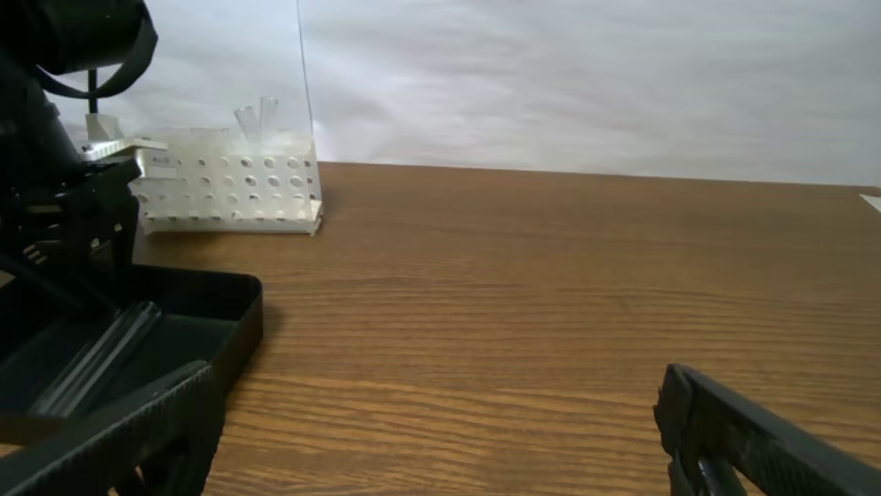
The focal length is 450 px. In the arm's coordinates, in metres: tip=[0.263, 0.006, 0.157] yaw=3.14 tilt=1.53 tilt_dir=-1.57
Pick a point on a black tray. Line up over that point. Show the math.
Black tray: pixel (207, 329)
Going straight down, the gripper lands: below the image
Gap right in the image: about -0.178 m
Gap up in the image: about 0.194 m
Image right, in the arm's axes = (cos(yaw), sin(yaw)) = (cos(3.14), sin(3.14)) = (-1.000, 0.002)
Image up, in the arm's axes = (-sin(yaw), cos(yaw)) = (-0.002, -1.000)
Move = gap right * image right + gap up * image up = -0.178 * (-1.000, 0.002) + 0.194 * (-0.002, -1.000) = (0.178, -0.194) m
New position = tip + move = (0.263, 0.006) + (0.178, -0.194) = (0.441, -0.188) m
Length of the move = sqrt(0.178^2 + (-0.194)^2) = 0.263 m
Lined up to begin with (within 0.02 m)? 0.263 >= 0.02, so no
